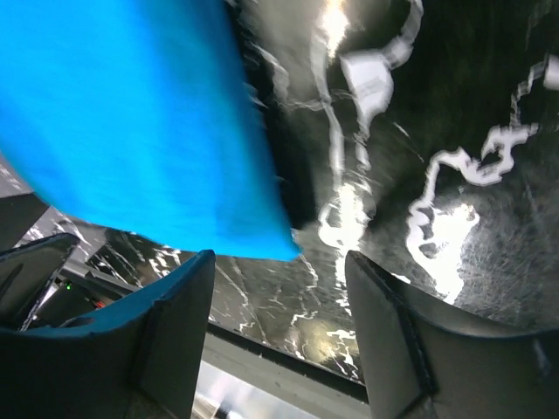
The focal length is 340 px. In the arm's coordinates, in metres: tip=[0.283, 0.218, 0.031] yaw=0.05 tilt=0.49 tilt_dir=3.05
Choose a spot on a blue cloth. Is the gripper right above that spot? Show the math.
Blue cloth: pixel (131, 124)
Going straight down, the gripper lands at: (286, 245)
Error right in the image ≈ -0.064 m
Error up in the image ≈ 0.049 m
Image right, in the arm's axes = (cos(yaw), sin(yaw)) = (cos(0.05), sin(0.05)) = (0.999, 0.050)
Image up, in the arm's axes = (-sin(yaw), cos(yaw)) = (-0.050, 0.999)
Move = error right × image right + error up × image up = -0.064 × (0.999, 0.050) + 0.049 × (-0.050, 0.999) = (-0.066, 0.046) m
Goal = tip + move = (0.283, 0.218) + (-0.066, 0.046) = (0.217, 0.264) m
Length of the move = √((-0.066)² + 0.046²) = 0.080 m
Lined up (within 0.02 m)? 0.080 ≥ 0.02, so no
